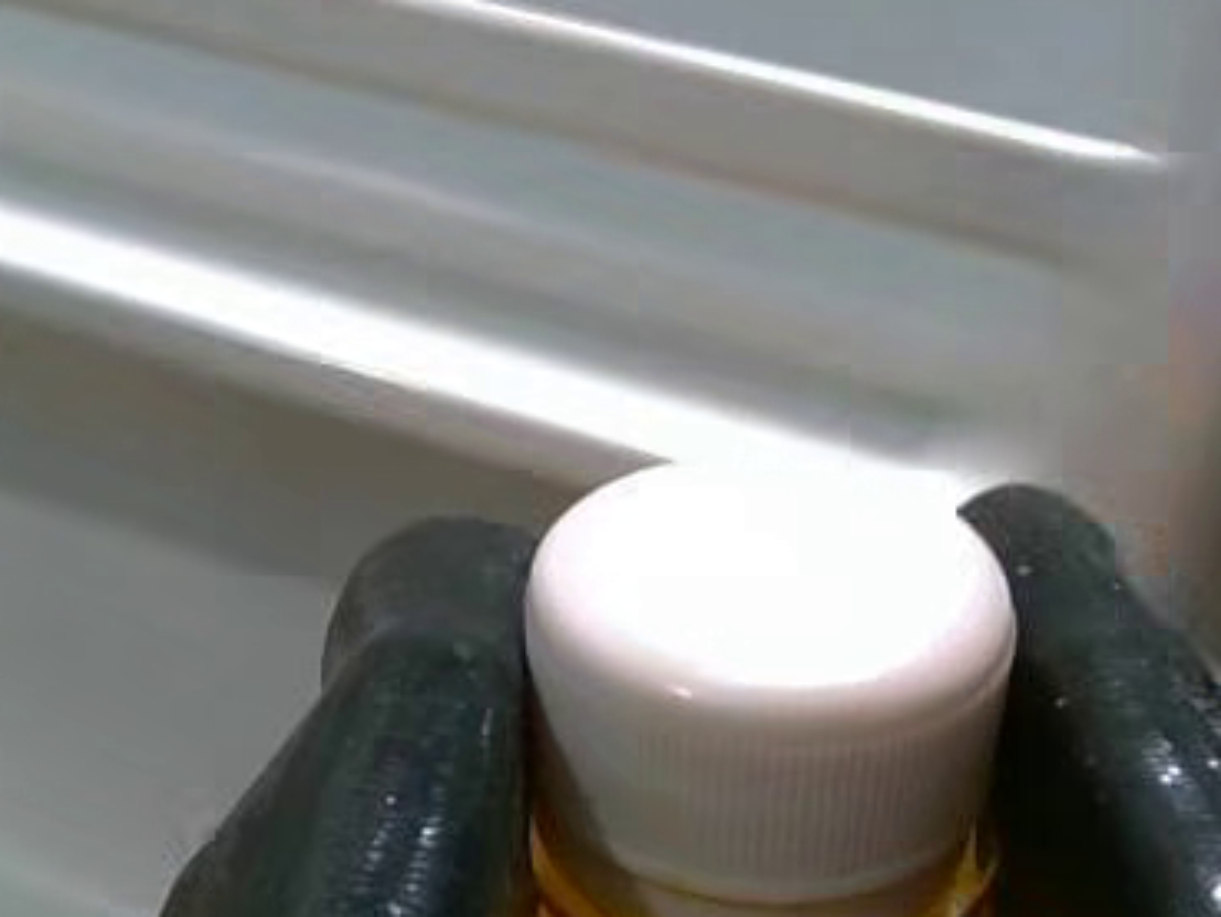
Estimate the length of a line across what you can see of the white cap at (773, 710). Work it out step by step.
Real size ≈ 2.5 cm
Edges: (542, 699), (995, 722)
Apparent size = √((995 − 542)² + (722 − 699)²) = 454 px
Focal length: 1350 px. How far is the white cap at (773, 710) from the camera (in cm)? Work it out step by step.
Distance from the camera = focal length × real size / apparent size = 1350 × 2.5 / 454 = 7.4 cm
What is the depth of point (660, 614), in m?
0.07
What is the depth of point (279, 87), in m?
0.23
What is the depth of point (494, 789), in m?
0.07
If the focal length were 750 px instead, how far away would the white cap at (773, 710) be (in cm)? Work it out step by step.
Distance from the camera = focal length × real size / apparent size = 750 × 2.5 / 454 = 4.1 cm
